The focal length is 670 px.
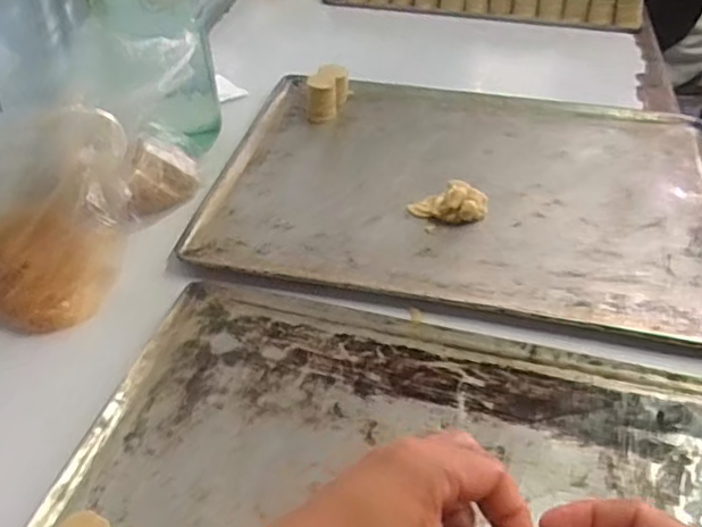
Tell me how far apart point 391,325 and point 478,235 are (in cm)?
13.5

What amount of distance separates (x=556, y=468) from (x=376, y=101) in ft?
1.501

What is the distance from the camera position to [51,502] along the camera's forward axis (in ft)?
1.293

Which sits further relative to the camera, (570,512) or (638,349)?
(638,349)

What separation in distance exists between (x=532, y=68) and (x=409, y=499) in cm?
92.8

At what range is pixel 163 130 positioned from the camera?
0.641 meters

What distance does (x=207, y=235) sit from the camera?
56.7 cm

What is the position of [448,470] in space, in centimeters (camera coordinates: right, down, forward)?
(4.3, 9.3, 29.9)

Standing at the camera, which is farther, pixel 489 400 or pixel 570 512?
pixel 489 400

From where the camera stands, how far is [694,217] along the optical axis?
59.7cm

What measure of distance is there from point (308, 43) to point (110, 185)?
607 millimetres

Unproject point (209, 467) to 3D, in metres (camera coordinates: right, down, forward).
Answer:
(-0.088, 0.128, 0.419)

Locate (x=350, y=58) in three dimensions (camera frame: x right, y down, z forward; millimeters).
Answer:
(-1, -331, 1080)

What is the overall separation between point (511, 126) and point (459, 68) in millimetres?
418

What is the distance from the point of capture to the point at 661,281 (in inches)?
21.27

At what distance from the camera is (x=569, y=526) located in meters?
0.326

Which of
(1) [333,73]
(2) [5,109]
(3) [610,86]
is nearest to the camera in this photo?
(2) [5,109]

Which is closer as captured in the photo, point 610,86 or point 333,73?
point 333,73

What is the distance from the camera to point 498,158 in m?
0.672

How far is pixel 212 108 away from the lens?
68.6 cm

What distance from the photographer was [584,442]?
429 mm

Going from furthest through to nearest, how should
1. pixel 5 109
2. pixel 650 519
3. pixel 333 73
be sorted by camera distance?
pixel 333 73, pixel 5 109, pixel 650 519

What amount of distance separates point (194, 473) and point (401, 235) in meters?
0.264
